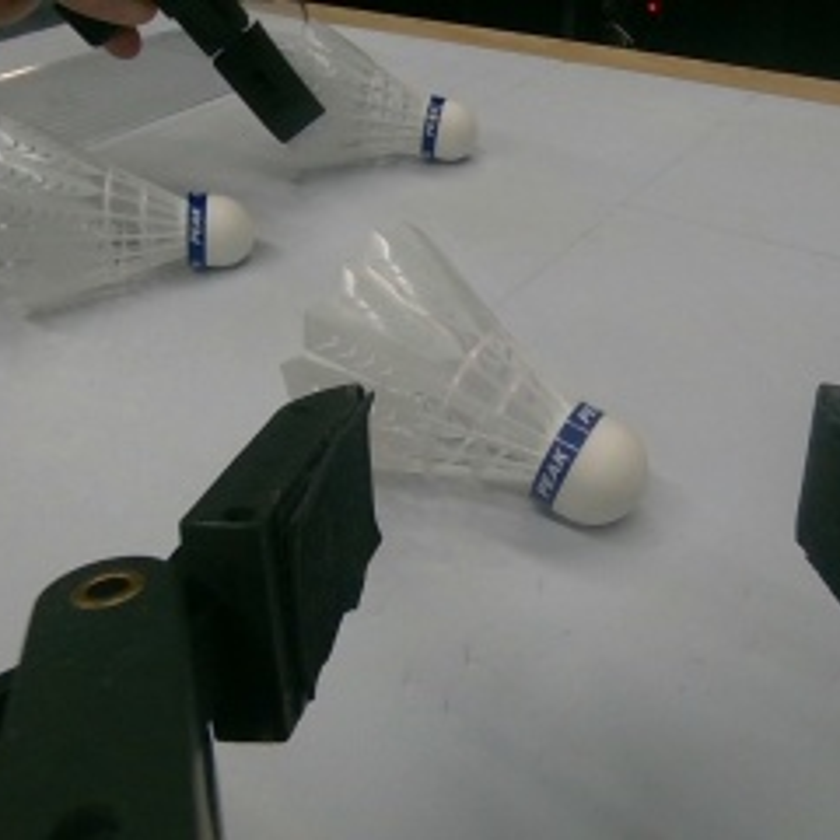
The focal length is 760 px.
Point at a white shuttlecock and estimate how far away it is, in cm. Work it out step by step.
Location: (400, 337)
Edge pixels: (337, 297), (604, 523)
Apparent size = sqrt((604 - 337)^2 + (523 - 297)^2) = 350 px
Physical size: about 7.6 cm
Depth = focal length * physical size / apparent size = 760 * 7.6 / 350 = 16.5 cm
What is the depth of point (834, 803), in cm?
13.0
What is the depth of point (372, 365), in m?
0.163
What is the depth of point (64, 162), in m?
0.249
